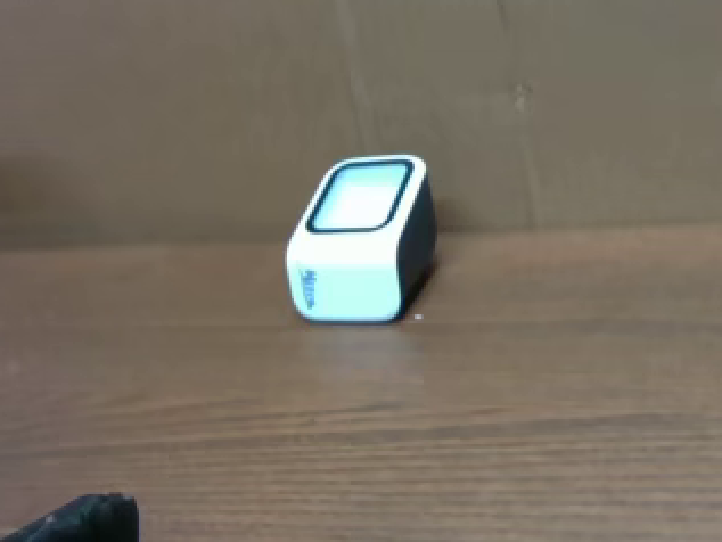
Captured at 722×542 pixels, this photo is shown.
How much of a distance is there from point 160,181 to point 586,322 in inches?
18.99

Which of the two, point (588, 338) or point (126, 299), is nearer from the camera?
point (588, 338)

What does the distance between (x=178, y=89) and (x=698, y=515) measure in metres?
0.595

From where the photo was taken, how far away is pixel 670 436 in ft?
1.182

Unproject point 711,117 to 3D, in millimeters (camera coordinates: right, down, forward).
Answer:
(271, -119, 534)

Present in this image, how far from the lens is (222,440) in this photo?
46.1cm

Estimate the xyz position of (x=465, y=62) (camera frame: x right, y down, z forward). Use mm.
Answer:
(88, -171, 599)

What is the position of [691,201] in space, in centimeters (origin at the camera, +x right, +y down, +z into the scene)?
(27.0, -5.7, 56.8)

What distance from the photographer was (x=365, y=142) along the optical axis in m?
0.671

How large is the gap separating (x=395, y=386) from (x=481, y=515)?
5.19 inches

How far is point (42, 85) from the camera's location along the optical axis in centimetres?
79.5

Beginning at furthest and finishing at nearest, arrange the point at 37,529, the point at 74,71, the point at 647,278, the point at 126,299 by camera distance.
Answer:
the point at 74,71 → the point at 126,299 → the point at 647,278 → the point at 37,529

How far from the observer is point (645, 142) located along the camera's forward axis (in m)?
0.564

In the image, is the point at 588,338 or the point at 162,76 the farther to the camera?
the point at 162,76

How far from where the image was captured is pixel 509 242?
2.045 feet

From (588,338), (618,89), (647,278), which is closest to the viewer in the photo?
(588,338)

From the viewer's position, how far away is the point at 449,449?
15.69 inches

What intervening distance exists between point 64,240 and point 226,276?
281mm

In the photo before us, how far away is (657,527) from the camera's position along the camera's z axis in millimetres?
311

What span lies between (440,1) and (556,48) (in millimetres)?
101

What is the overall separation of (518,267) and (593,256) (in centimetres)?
6.0

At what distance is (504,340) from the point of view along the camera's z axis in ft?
1.586

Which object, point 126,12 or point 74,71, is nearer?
point 126,12
